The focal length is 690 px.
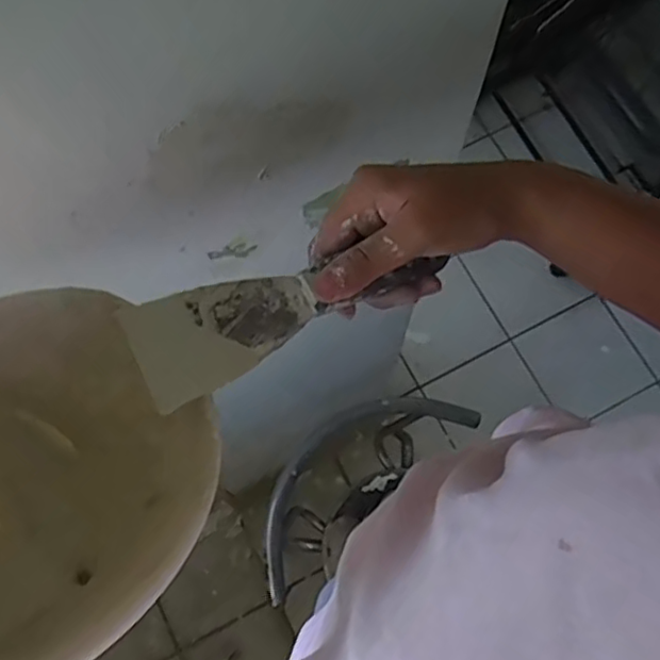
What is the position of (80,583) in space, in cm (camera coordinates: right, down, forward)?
(-13.4, 13.6, 36.8)

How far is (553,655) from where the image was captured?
197 mm

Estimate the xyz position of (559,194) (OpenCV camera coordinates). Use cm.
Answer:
(12.1, -7.1, 36.1)

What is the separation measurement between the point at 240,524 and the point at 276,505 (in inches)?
28.40

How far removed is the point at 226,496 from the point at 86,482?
151.6cm

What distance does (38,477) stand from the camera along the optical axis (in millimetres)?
401

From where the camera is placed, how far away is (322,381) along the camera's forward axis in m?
1.33

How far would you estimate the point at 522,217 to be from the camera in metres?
0.37

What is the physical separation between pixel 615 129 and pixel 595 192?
2023 mm

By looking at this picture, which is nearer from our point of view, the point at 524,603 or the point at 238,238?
the point at 524,603

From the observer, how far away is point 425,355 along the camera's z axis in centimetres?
202.6

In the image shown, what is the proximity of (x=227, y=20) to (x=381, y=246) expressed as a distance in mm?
383

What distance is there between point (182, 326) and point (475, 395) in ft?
6.02

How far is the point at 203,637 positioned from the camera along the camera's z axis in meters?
1.82

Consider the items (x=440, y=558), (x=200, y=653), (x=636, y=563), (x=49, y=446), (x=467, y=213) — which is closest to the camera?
(x=636, y=563)

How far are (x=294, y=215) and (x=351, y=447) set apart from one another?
140.7cm

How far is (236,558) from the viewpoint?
186.3cm

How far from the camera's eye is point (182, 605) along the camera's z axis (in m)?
1.84

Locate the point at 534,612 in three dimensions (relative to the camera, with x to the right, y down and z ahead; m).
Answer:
(0.062, 0.085, 0.206)

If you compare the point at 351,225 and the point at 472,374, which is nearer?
the point at 351,225

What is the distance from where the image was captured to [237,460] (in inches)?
74.24

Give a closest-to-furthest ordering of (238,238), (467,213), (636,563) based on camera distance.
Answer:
1. (636,563)
2. (467,213)
3. (238,238)

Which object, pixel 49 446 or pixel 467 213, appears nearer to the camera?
pixel 467 213
